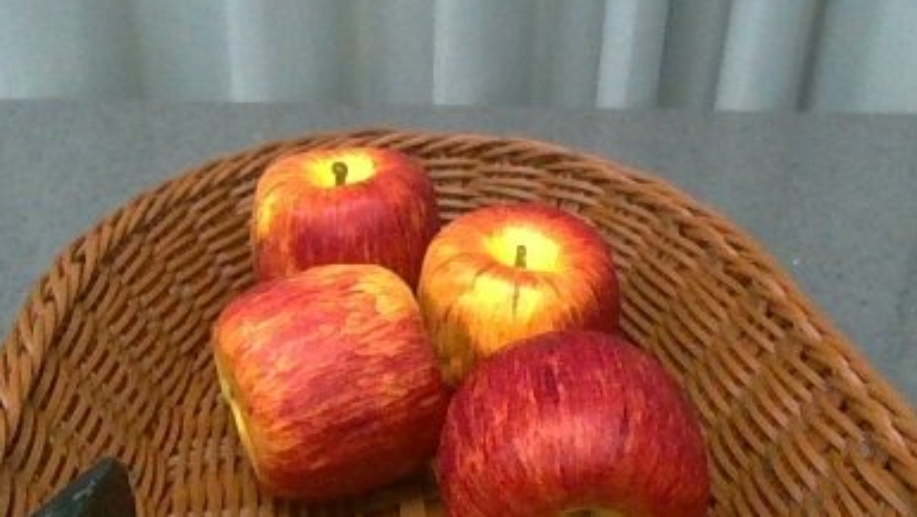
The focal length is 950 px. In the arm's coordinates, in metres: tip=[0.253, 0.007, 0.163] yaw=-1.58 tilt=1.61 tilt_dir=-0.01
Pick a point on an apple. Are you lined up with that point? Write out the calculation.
Apple: pixel (570, 456)
Where the gripper would land if lowered straight down: below the picture
Offset right in the picture ≈ 0.026 m
Offset up in the picture ≈ 0.096 m
Picture right, in the arm's axes = (cos(yaw), sin(yaw)) = (cos(-1.58), sin(-1.58)) = (-0.009, -1.000)
Picture up, in the arm's axes = (-sin(yaw), cos(yaw)) = (1.000, -0.009)
Move = offset right · picture right + offset up · picture up = 0.026 · (-0.009, -1.000) + 0.096 · (1.000, -0.009) = (0.096, -0.027) m
New position = tip + move = (0.253, 0.007) + (0.096, -0.027) = (0.349, -0.020) m
Length of the move = √(0.096² + (-0.027)²) = 0.100 m
Lined up (within 0.02 m)? 0.100 ≥ 0.02, so no
